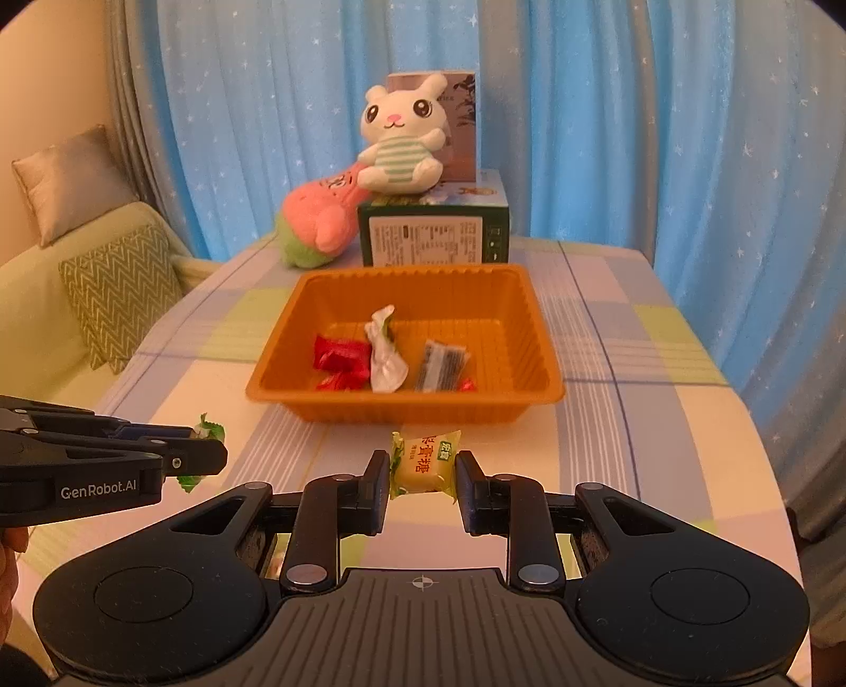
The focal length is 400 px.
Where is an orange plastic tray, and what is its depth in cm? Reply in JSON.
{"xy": [483, 308], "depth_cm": 47.5}
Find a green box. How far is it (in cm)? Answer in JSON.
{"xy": [456, 223], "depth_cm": 49.6}
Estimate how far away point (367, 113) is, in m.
0.477
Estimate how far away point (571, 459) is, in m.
0.330
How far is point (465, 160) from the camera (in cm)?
56.1
